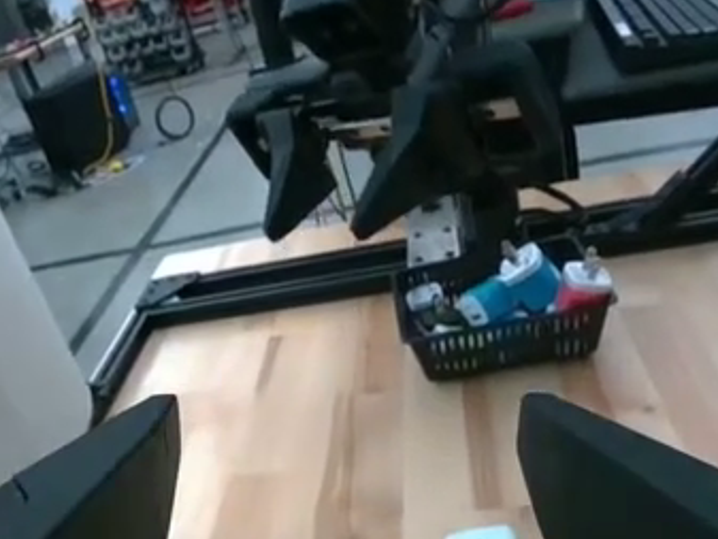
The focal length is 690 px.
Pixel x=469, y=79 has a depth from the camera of 328 mm.
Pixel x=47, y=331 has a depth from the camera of 290 mm.
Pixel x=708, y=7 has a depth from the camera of 929 mm.
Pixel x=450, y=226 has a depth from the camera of 704 mm.
